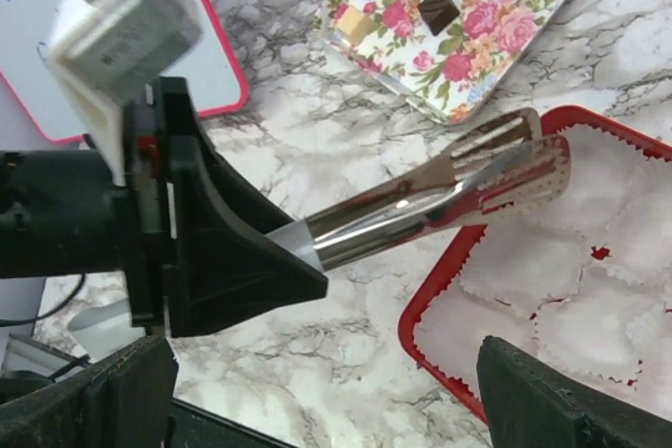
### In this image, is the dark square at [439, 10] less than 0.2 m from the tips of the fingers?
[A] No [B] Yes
[A]

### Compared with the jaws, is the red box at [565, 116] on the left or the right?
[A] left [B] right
[B]

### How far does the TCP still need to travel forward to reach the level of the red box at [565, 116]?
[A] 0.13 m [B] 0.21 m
[B]

